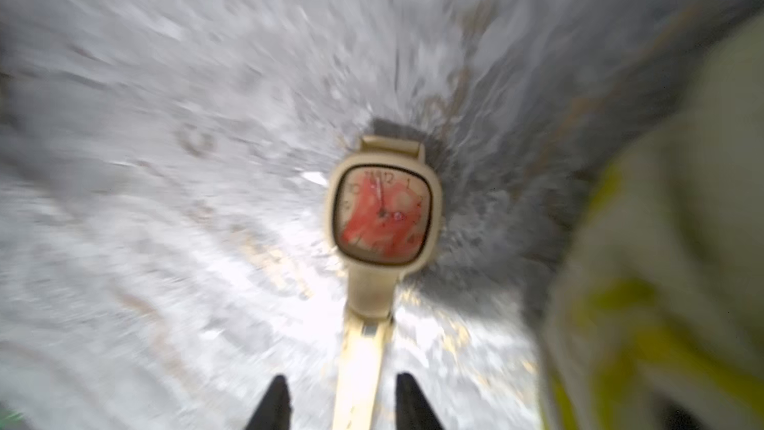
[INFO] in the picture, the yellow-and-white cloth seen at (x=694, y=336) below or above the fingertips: above
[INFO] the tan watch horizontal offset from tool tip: 1.1 centimetres right
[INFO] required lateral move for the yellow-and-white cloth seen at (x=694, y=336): right
